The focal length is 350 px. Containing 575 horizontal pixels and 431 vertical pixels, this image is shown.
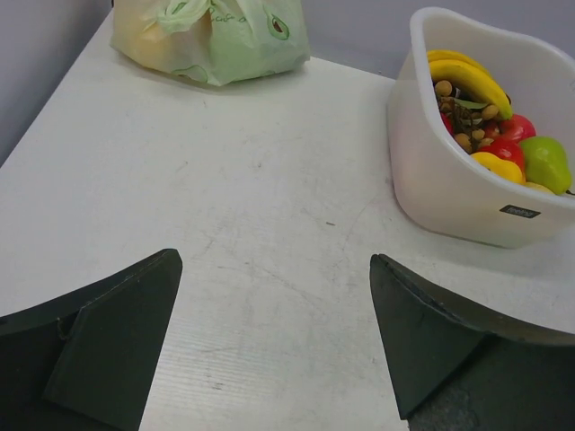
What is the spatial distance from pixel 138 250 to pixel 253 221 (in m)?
0.13

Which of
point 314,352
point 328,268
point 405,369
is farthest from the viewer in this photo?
point 328,268

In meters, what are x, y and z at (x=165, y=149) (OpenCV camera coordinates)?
(-0.156, -0.091, 0.458)

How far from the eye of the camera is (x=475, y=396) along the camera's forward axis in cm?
6.7

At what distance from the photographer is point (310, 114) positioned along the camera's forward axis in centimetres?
55.5

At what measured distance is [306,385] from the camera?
34.9cm

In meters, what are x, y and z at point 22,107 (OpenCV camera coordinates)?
(-0.334, -0.143, 0.444)

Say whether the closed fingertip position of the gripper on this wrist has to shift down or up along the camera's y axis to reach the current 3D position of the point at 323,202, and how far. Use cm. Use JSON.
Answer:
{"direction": "up", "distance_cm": 4.0}

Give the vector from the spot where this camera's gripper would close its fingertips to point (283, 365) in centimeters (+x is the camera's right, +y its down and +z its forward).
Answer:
(0.3, 13.0, 20.4)

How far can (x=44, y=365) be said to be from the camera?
0.07 meters

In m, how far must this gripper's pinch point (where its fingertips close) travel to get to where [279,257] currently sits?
0.27

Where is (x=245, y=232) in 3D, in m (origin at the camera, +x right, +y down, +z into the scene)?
(-0.048, 0.015, 0.422)

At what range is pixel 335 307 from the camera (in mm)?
398

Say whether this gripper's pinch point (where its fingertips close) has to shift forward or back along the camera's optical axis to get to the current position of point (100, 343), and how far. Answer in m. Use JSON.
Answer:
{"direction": "back", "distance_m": 0.061}

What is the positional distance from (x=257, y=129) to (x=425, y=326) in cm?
45.7

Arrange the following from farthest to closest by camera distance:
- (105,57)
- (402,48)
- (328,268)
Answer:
(402,48), (105,57), (328,268)

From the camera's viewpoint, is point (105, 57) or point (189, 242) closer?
point (189, 242)

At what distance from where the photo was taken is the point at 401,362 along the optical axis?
11.0 centimetres

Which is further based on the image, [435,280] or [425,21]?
[425,21]

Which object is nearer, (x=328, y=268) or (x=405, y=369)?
(x=405, y=369)

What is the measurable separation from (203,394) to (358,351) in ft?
0.54

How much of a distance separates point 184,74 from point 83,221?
0.26 metres

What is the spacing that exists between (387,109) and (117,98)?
0.42m

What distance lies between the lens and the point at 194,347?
13.54 inches

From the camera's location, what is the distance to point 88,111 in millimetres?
461

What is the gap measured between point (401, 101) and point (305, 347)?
0.36m

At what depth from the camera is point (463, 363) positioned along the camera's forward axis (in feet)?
0.23
